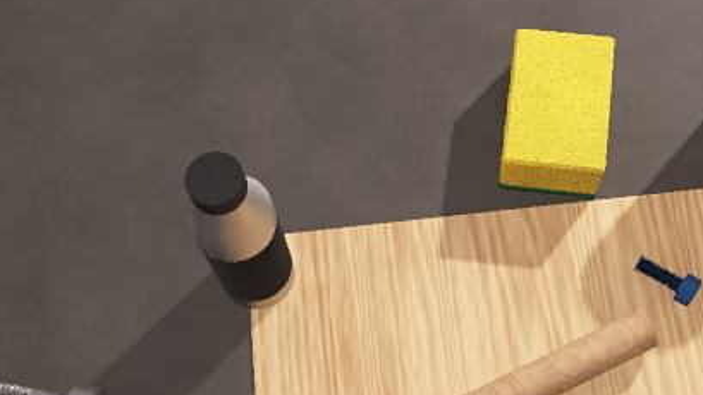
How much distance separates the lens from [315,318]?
63.3 cm

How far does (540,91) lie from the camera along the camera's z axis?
25.29 inches

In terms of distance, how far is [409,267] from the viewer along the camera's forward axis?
0.642m

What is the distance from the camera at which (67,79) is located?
719 millimetres

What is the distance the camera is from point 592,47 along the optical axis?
0.653 m

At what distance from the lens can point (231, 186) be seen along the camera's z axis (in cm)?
51.7

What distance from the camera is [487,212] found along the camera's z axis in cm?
65.6
